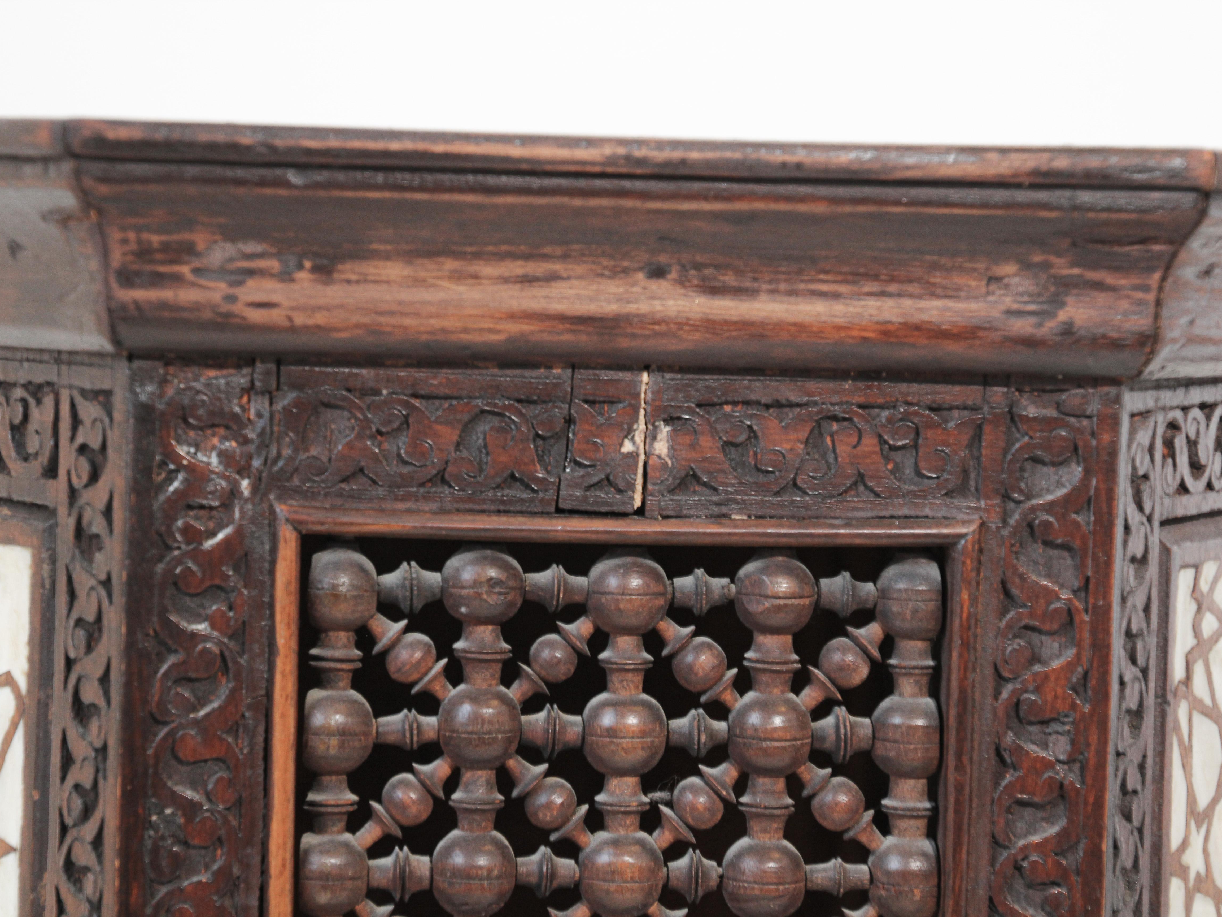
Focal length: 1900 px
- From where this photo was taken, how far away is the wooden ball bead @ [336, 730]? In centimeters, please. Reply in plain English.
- Looks like 41.4cm.
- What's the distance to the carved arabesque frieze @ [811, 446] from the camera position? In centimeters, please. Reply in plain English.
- 41.7cm or so.
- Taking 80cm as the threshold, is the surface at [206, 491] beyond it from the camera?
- no
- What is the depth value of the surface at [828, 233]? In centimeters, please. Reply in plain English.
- Depth: 38.5cm.
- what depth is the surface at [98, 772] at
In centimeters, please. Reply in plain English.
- About 40.7cm.
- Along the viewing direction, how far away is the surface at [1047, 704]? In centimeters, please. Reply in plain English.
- The surface at [1047, 704] sits about 42.0cm away.
